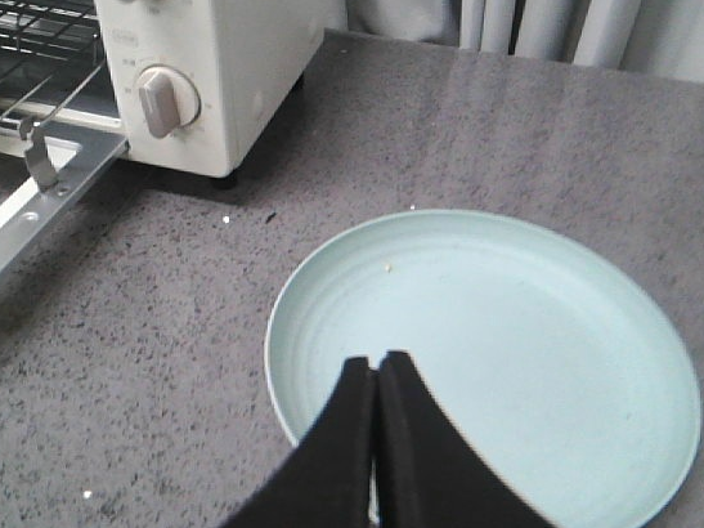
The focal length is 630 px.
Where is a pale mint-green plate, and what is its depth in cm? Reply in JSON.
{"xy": [552, 362], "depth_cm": 32.4}
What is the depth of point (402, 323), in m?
0.34
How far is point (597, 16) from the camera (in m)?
0.59
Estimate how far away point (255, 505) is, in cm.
6.9
